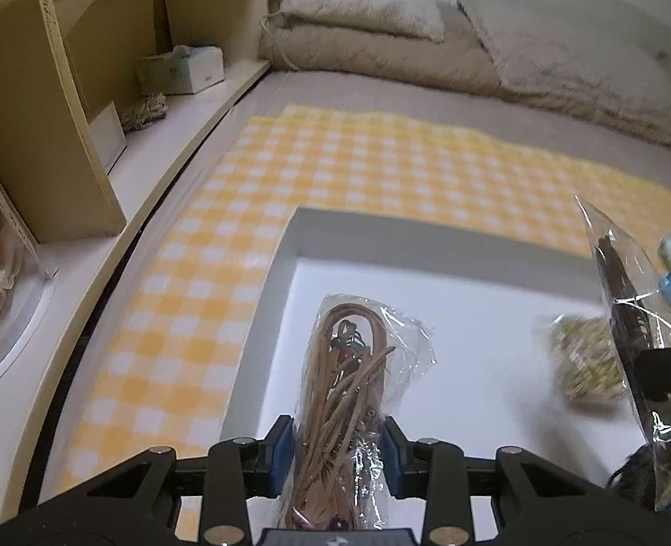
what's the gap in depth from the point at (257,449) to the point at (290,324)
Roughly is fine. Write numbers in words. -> Seventeen centimetres.
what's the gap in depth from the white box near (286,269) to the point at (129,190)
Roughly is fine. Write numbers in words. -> Nine centimetres.
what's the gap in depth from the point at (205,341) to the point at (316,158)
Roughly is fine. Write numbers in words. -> Twenty-one centimetres.
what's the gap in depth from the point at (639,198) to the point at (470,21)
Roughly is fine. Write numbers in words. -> Thirty-two centimetres.
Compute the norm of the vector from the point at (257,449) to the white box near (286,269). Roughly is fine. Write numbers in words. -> Twenty centimetres.
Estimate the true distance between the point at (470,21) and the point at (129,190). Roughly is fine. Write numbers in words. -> Ninety-three centimetres.
